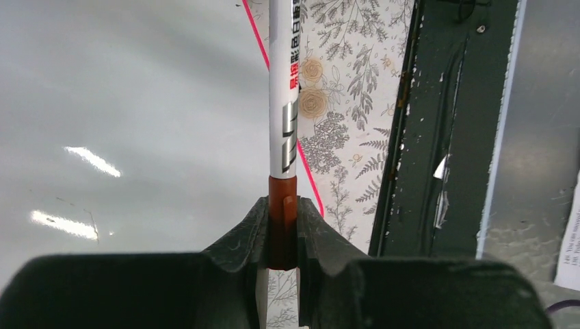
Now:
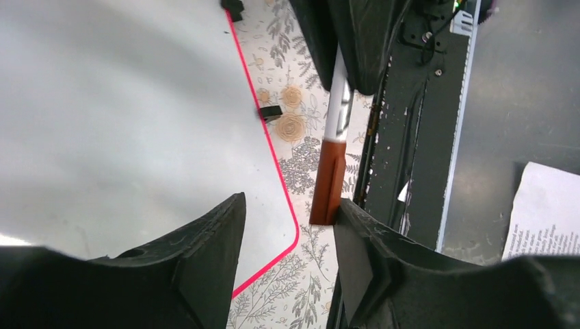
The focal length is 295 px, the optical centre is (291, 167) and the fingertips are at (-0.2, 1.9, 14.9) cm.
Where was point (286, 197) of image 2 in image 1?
[310, 177]
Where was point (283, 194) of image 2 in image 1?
[306, 175]
